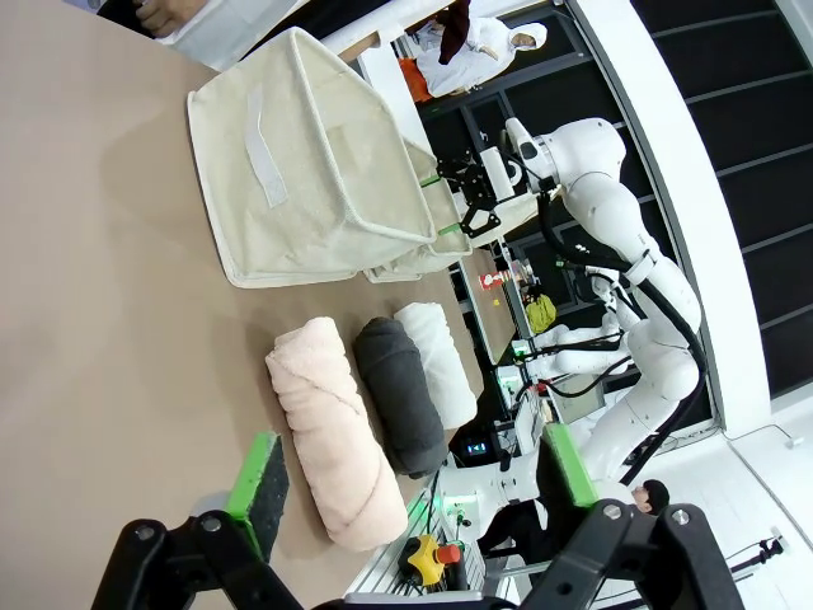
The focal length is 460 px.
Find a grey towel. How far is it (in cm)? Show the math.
Location: (388, 356)
Edge pixels: (375, 318), (425, 474)
Size in the image = √((425 - 375)² + (474 - 318)²) = 164 px
Physical size ≈ 20.7 cm
Depth = focal length · physical size / size in the image = 460 · 20.7 / 164 = 58.1 cm
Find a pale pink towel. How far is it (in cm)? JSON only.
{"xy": [351, 477], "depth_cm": 37.9}
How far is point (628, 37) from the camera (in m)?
3.685
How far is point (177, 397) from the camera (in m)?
0.302
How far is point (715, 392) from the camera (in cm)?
377.5
